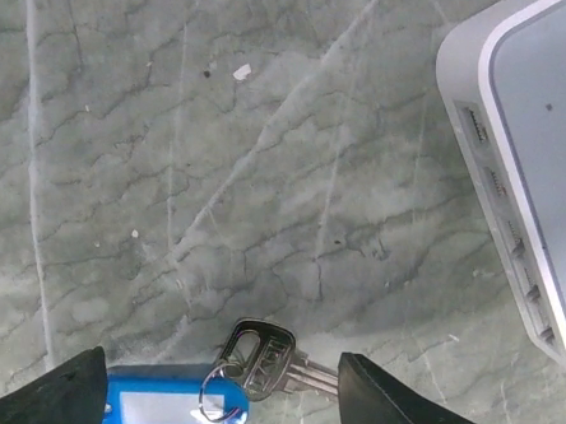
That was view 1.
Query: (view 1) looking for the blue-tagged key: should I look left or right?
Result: left
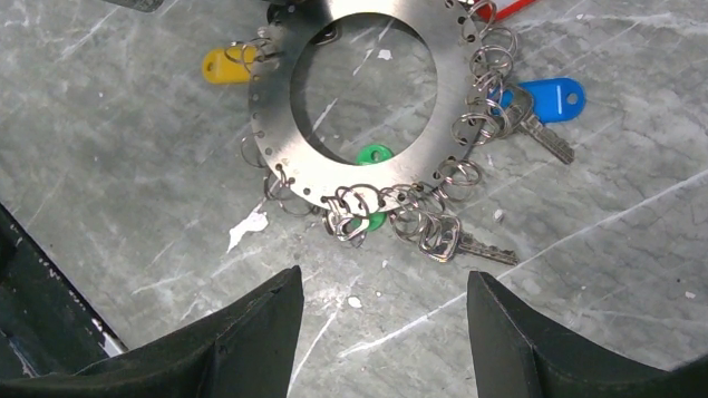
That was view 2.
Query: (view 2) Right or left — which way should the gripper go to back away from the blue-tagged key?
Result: left
